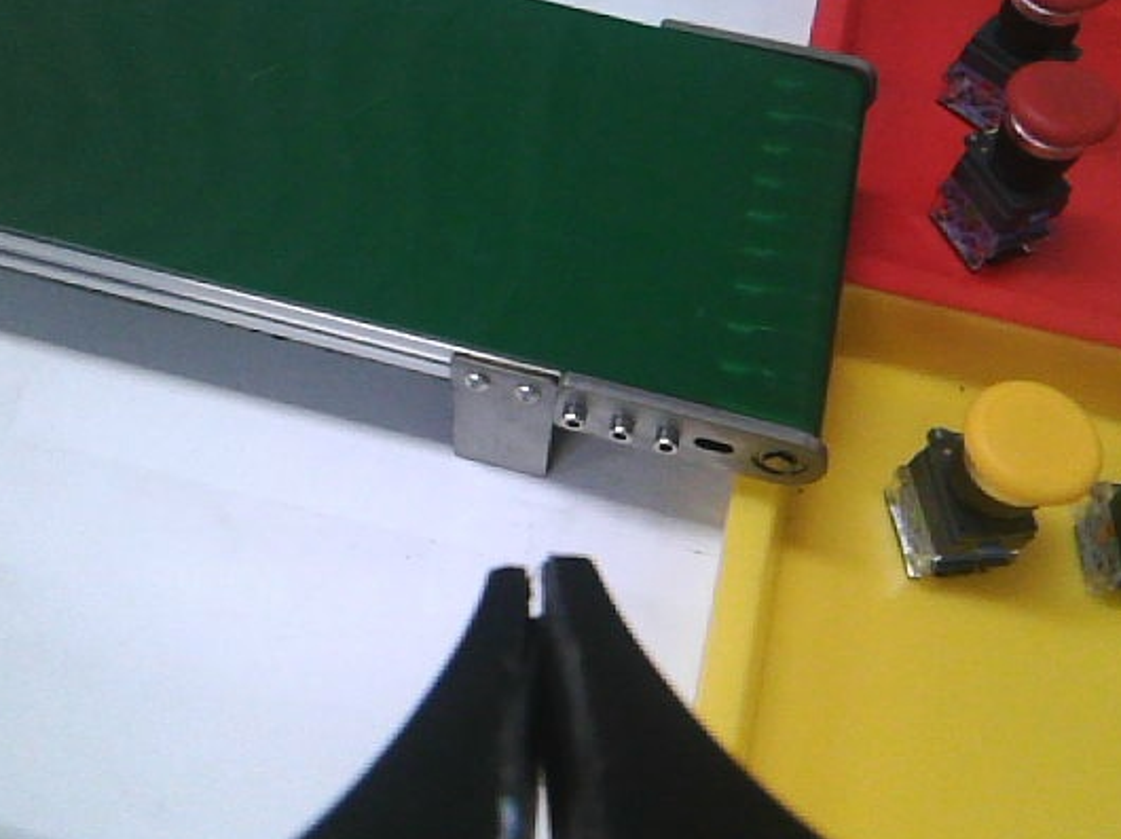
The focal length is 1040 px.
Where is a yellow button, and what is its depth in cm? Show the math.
Pixel: (1033, 446)
Edges: (965, 443), (1098, 443)
Apparent size = 1098 - 965 = 133 px
Actual size ≈ 3.6 cm
Distance from the camera = focal length · actual size / apparent size = 1040 · 3.6 / 133 = 28.2 cm
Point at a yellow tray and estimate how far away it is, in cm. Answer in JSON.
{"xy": [1003, 728], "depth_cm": 32.2}
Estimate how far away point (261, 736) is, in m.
0.315
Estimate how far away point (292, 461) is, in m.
0.360
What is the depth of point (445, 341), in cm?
30.4
